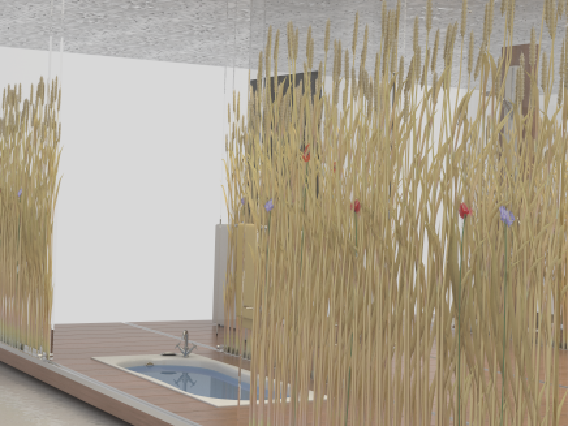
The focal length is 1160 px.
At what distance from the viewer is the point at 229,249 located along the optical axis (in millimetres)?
7500

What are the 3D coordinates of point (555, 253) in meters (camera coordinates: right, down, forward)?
(0.75, 0.11, 3.21)

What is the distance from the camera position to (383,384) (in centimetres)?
389

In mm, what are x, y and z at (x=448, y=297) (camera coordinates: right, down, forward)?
(509, 262, 3605)

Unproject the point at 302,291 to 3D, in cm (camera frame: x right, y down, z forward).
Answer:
(7, 29, 434)

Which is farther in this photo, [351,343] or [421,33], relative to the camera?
[351,343]

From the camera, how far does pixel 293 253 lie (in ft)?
14.4

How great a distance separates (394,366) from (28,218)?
3.88 metres

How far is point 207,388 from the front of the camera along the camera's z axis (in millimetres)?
6416

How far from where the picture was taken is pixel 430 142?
3.70m

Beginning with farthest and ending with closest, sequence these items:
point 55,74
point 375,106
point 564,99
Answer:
1. point 55,74
2. point 375,106
3. point 564,99

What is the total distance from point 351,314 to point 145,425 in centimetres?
191

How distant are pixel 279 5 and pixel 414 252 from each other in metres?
1.30

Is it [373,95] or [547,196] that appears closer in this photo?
[547,196]

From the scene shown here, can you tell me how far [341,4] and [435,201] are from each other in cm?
90

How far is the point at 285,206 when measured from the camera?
14.6ft

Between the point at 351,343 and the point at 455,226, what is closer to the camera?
the point at 455,226

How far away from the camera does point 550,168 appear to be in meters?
3.24

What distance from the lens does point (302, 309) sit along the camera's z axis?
4339 millimetres

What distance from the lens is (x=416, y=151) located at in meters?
3.76

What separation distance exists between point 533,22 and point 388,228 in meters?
0.90

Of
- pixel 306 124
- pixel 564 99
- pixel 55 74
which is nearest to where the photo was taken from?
pixel 564 99

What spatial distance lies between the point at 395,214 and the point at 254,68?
3.75ft
